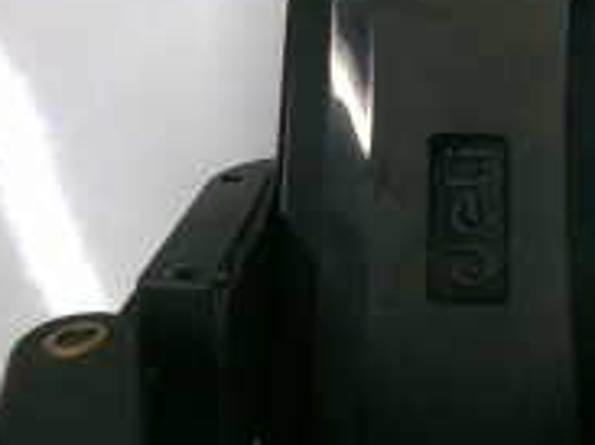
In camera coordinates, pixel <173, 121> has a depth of 124 mm.
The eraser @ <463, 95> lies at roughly 78 mm from the camera.
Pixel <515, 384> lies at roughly 72 mm from the camera.
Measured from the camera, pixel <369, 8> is 82 mm away.
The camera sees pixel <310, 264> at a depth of 78 mm.
